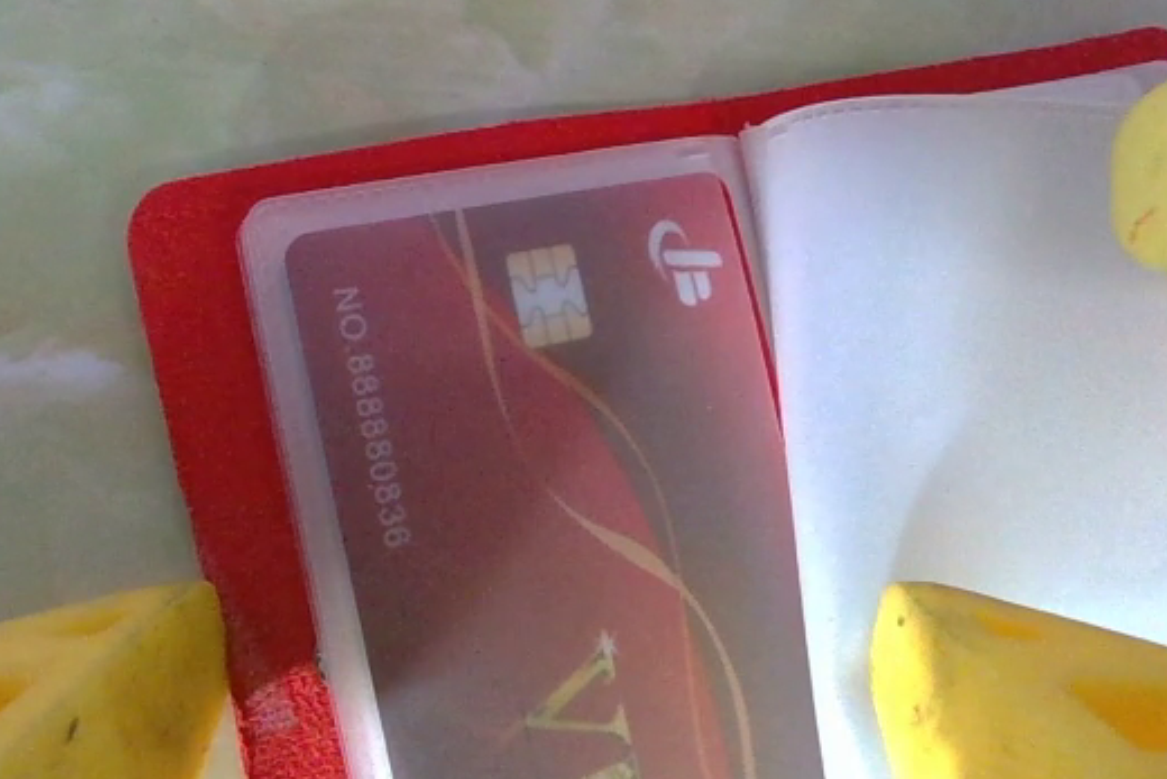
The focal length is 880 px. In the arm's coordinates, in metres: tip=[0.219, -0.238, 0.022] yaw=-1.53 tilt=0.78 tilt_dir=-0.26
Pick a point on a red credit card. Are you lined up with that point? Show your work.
Red credit card: at (537, 526)
Where the gripper would land if it went straight down: (546, 573)
Error right in the image ≈ -0.002 m
Error up in the image ≈ 0.004 m
Image right, in the arm's axes = (cos(yaw), sin(yaw)) = (cos(-1.53), sin(-1.53)) = (0.041, -0.999)
Image up, in the arm's axes = (-sin(yaw), cos(yaw)) = (0.999, 0.041)
Move = error right × image right + error up × image up = -0.002 × (0.041, -0.999) + 0.004 × (0.999, 0.041) = (0.004, 0.002) m
Goal = tip + move = (0.219, -0.238) + (0.004, 0.002) = (0.223, -0.236) m
Distance to move = √(0.004² + 0.002²) = 0.004 m
Lined up (within 0.02 m)? 0.004 < 0.02, so yes
